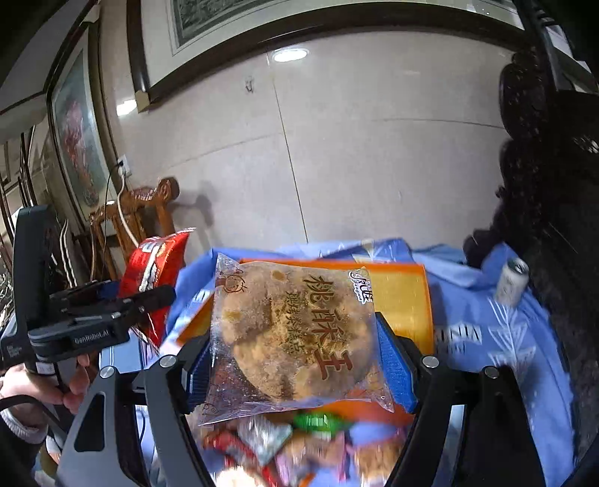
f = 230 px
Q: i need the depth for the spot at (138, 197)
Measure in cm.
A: 52.3 cm
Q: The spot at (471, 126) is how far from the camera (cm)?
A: 31.7 cm
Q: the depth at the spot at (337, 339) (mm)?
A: 102 mm
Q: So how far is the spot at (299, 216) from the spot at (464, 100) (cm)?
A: 47.9 cm
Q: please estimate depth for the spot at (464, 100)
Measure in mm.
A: 293 mm
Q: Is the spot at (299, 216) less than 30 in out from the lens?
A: yep
